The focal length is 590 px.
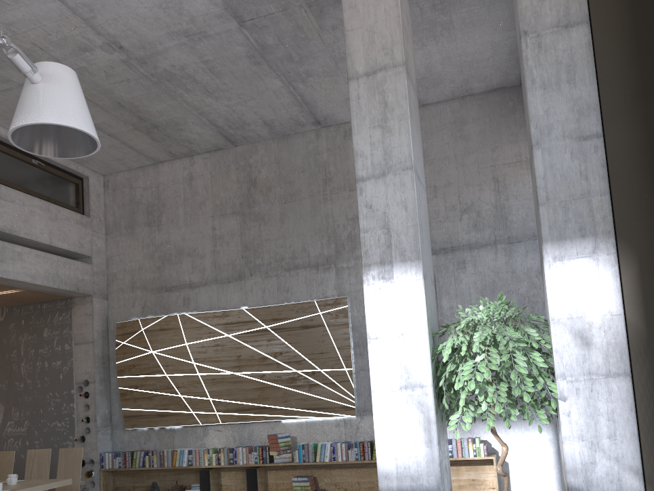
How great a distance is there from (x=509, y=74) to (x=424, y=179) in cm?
339

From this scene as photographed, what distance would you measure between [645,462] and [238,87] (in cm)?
560

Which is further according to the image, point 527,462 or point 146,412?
point 146,412

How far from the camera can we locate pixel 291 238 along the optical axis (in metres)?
8.00

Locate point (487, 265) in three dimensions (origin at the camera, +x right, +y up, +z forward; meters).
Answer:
(1.90, -0.25, 7.11)

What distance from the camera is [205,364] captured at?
7.79 metres

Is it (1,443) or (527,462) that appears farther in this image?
(1,443)

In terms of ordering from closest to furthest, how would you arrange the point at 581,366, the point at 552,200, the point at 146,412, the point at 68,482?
the point at 581,366 < the point at 552,200 < the point at 68,482 < the point at 146,412

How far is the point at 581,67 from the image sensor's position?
3851 millimetres

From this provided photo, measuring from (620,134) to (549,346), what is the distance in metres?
1.32

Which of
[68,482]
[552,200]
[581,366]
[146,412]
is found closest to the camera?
[581,366]

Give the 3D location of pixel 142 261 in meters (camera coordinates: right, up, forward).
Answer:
(-2.68, -0.24, 8.68)

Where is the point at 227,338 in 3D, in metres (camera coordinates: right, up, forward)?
(-1.34, -1.24, 7.85)

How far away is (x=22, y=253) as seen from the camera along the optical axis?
7.40 meters

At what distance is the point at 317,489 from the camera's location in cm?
700

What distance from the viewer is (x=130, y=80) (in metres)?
6.75

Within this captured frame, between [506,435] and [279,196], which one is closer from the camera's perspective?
[506,435]

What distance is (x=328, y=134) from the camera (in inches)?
321

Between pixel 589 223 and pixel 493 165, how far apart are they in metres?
3.84

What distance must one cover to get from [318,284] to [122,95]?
10.4 feet

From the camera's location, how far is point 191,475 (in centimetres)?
772

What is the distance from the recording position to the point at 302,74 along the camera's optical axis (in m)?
6.89

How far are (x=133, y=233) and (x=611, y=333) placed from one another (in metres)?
7.05
